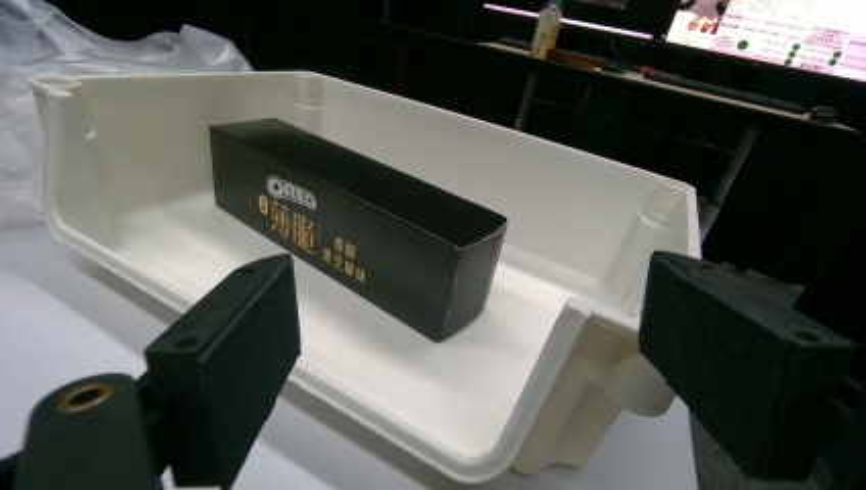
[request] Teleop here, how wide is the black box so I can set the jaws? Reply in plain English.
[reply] Best guess: 7.0 centimetres.
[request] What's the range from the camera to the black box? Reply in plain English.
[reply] About 20.6 centimetres.
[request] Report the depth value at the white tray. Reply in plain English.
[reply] Somewhere near 19.7 centimetres.
